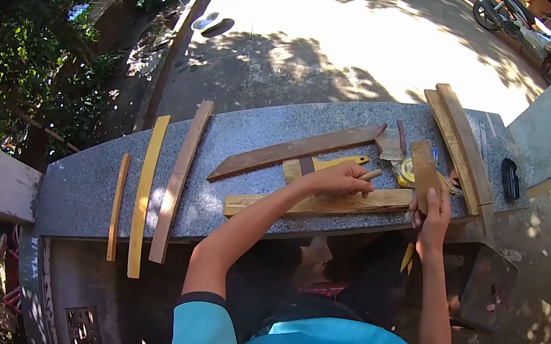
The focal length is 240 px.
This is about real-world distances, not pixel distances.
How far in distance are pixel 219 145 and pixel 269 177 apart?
0.149m

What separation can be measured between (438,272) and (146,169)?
26.95 inches

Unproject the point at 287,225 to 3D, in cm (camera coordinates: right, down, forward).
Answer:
(2.3, 10.4, 46.3)

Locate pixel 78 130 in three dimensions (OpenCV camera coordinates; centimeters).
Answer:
(-245.8, -60.8, 222.1)

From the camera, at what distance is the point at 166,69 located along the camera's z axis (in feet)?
6.919

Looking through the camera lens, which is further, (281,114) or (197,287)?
(281,114)

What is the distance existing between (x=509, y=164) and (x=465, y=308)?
456 mm

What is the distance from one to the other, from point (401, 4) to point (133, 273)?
144.89 inches

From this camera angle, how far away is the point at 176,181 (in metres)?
0.514

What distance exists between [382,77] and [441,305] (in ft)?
6.172

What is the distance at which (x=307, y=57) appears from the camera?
1881 millimetres

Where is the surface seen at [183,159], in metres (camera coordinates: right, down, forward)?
(-0.215, -0.034, 0.536)

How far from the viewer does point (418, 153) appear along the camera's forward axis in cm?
35.1

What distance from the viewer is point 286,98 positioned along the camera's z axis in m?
1.716

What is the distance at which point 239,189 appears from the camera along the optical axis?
507mm

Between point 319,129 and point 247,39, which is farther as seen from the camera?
point 247,39

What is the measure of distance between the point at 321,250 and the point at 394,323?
39.5cm

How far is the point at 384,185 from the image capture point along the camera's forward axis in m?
0.467

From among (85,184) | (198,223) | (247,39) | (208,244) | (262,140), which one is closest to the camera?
(208,244)

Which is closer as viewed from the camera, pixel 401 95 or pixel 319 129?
pixel 319 129

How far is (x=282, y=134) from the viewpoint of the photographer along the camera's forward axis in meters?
0.547

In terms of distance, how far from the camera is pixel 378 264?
1.999 ft

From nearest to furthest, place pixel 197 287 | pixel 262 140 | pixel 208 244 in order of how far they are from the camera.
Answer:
pixel 197 287, pixel 208 244, pixel 262 140
